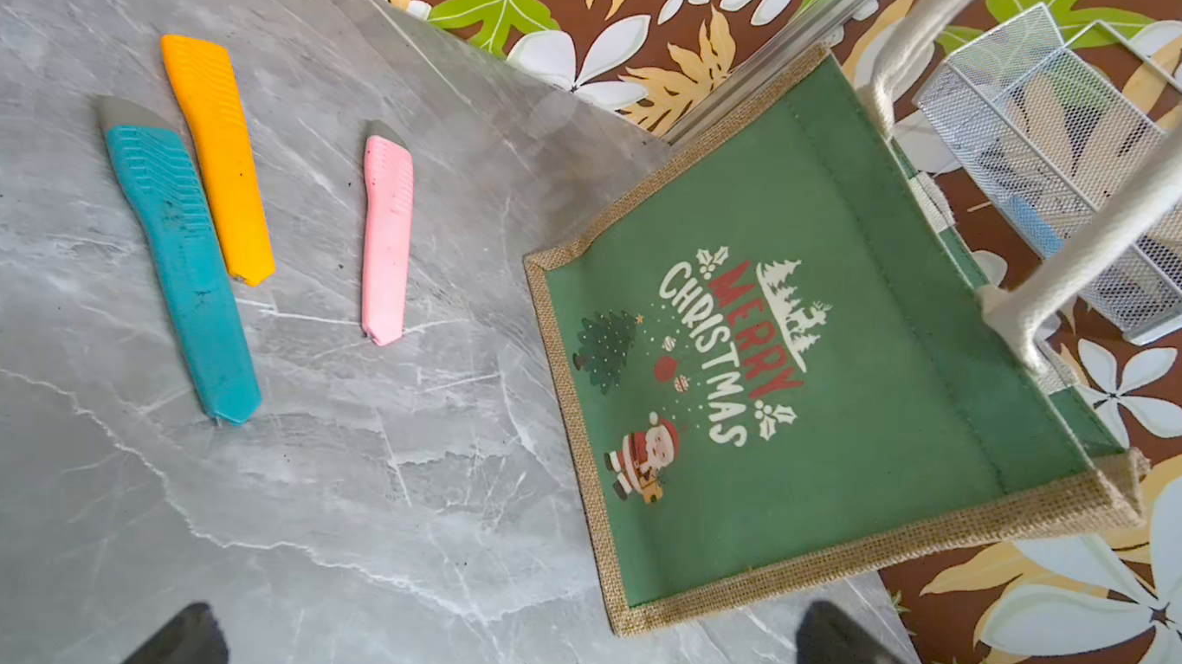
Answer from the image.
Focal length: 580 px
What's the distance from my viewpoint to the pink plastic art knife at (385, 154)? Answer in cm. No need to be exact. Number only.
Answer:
38
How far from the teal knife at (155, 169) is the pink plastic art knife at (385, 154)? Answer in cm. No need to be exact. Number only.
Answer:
15
